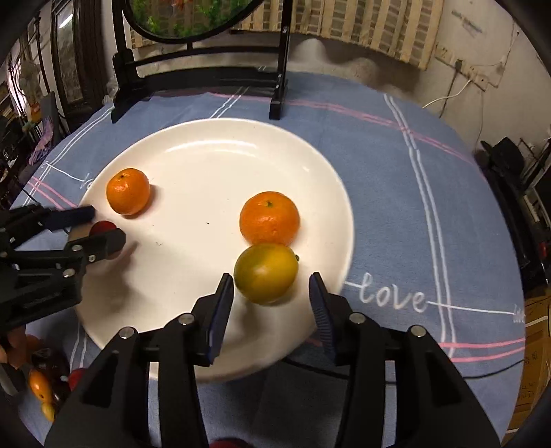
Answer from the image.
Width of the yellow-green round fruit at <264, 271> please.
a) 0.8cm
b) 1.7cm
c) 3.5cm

c

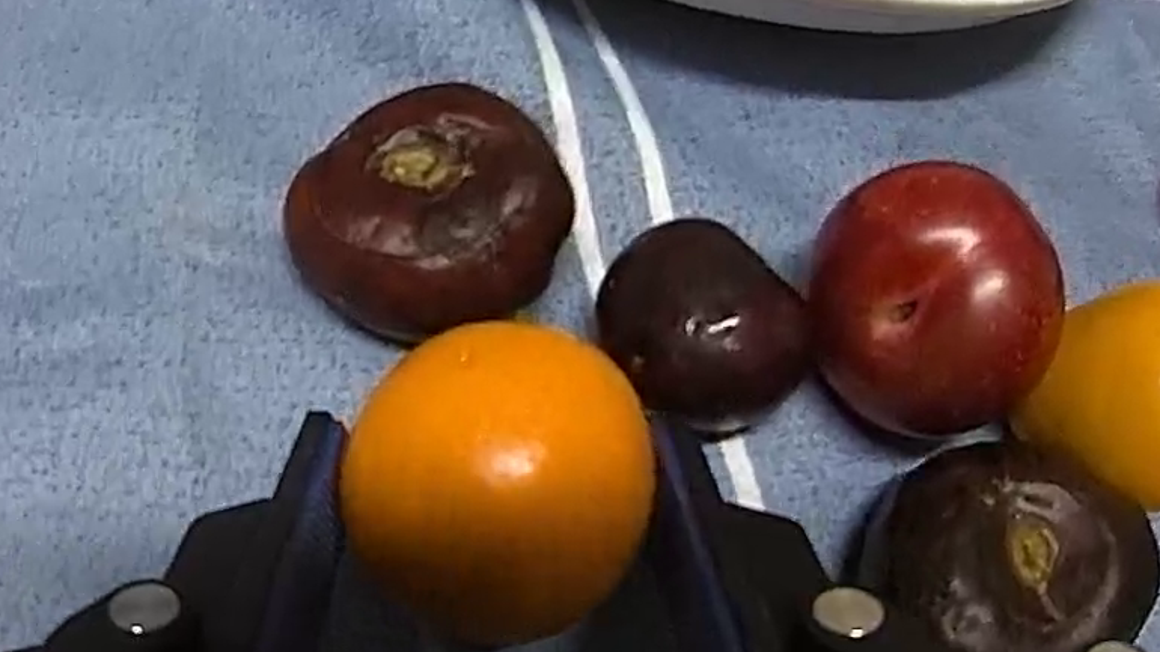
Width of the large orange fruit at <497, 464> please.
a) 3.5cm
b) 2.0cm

a

